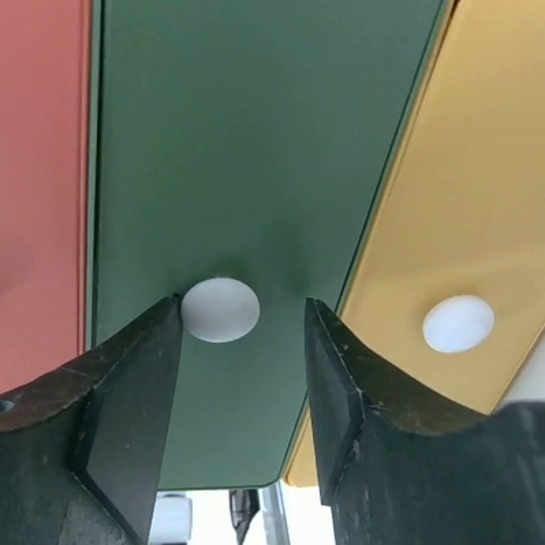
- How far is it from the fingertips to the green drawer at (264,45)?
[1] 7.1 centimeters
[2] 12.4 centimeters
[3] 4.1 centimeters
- 1
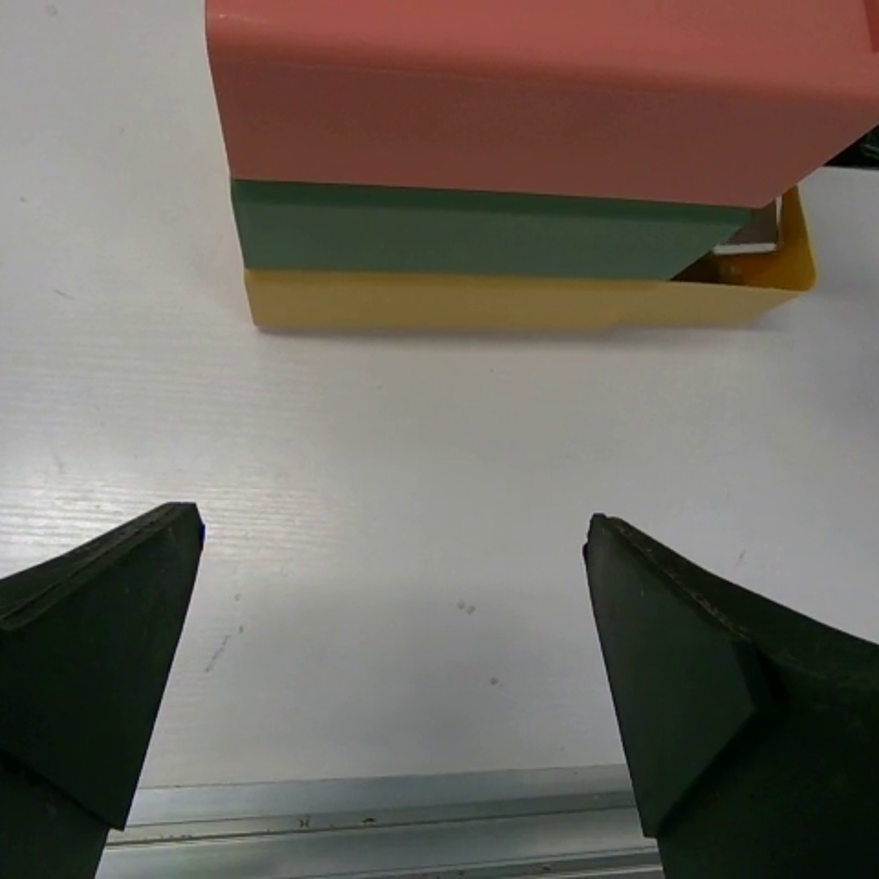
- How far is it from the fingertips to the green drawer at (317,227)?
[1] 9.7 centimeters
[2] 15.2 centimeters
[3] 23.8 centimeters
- 2
